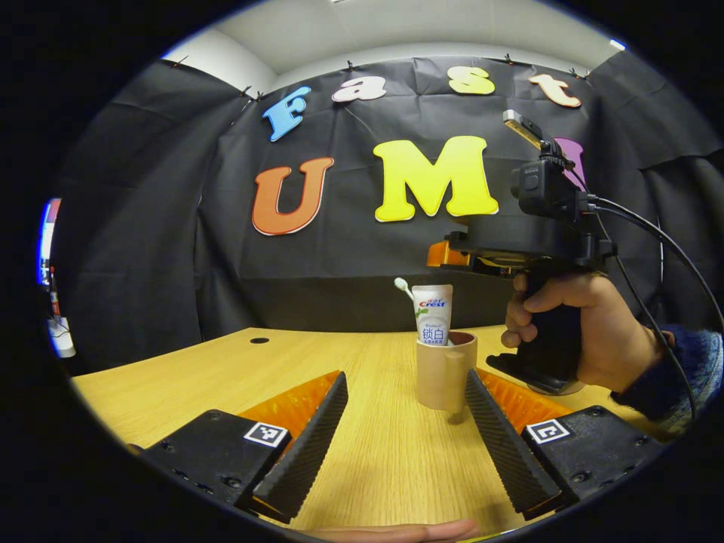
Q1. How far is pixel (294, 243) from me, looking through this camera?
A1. 64.1 cm.

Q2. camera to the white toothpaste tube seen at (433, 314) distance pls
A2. 23.7 cm.

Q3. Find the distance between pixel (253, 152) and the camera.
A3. 73.0 cm.

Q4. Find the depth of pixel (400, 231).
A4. 57.9 cm.

